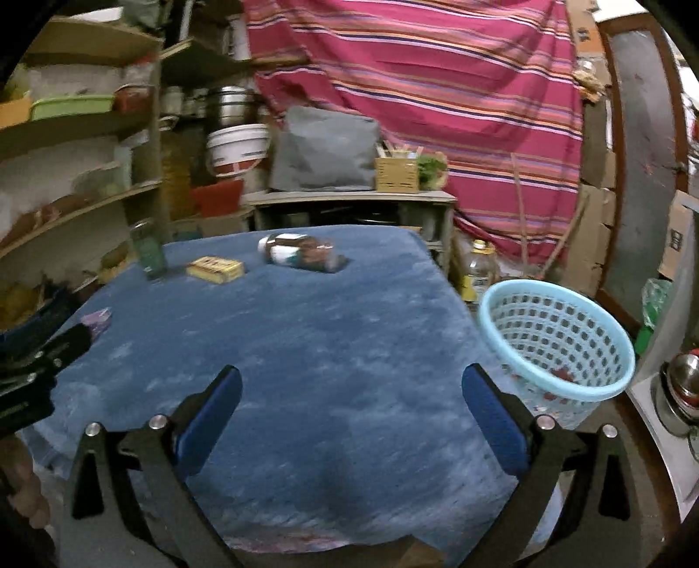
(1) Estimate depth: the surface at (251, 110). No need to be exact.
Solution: From the viewpoint of this photo, the surface at (251, 110) is 39 in away.
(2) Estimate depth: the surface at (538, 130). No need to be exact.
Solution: From the viewpoint of this photo, the surface at (538, 130) is 41 in away.
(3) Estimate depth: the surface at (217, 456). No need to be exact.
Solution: From the viewpoint of this photo, the surface at (217, 456) is 6 in away.
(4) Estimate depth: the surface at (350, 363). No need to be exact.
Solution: From the viewpoint of this photo, the surface at (350, 363) is 10 in away.
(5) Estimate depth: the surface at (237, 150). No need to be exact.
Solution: From the viewpoint of this photo, the surface at (237, 150) is 39 in away.
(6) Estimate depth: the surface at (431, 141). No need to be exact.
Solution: From the viewpoint of this photo, the surface at (431, 141) is 45 in away.
